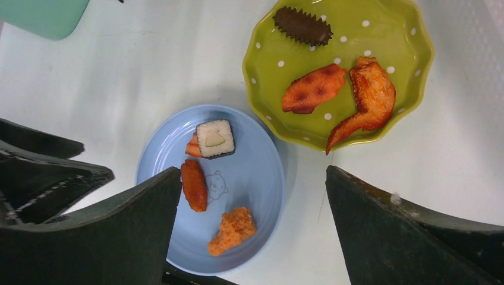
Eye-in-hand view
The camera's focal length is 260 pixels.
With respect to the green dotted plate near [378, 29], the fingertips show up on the left side of the frame.
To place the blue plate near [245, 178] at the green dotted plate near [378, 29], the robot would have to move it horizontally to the right in the image.
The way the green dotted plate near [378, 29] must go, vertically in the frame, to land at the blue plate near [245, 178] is down.
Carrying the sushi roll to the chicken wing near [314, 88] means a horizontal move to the right in the frame.
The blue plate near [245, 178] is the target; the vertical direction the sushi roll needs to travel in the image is down.
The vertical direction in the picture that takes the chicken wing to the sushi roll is down.
